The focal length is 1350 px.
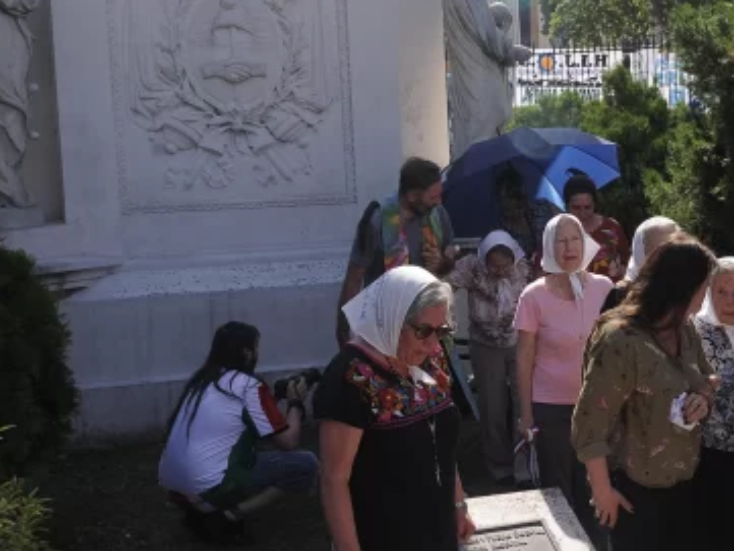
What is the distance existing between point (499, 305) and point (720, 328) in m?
2.49

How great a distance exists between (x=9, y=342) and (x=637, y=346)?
8.92 feet

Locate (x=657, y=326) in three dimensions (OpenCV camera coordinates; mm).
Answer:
(976, 171, 4463)

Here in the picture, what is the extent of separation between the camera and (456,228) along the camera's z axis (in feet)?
31.4

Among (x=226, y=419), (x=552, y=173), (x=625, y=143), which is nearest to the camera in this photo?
(x=226, y=419)

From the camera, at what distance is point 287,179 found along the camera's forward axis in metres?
9.69

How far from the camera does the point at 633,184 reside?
12453 mm

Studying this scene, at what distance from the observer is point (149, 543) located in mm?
7045

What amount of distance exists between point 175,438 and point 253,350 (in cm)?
58

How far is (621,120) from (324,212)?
456cm

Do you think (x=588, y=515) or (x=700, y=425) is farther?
(x=588, y=515)

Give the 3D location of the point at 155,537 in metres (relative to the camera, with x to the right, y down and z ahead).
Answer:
(-1.09, 1.36, 7.13)

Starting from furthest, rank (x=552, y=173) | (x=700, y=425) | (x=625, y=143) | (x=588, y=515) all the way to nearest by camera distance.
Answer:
(x=625, y=143) > (x=552, y=173) > (x=588, y=515) > (x=700, y=425)

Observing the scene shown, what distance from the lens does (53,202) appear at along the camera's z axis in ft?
31.3

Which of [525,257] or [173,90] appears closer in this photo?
[525,257]

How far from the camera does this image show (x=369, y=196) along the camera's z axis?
9.89 m

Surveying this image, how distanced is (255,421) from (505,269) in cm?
158

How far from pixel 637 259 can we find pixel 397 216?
202 centimetres

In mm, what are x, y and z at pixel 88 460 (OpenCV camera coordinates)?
(-1717, 1149, 8585)

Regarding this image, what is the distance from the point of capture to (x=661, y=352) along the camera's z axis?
175 inches

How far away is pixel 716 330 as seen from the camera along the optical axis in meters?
4.87

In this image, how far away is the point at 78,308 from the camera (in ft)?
29.7

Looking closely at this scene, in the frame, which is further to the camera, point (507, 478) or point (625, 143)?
point (625, 143)
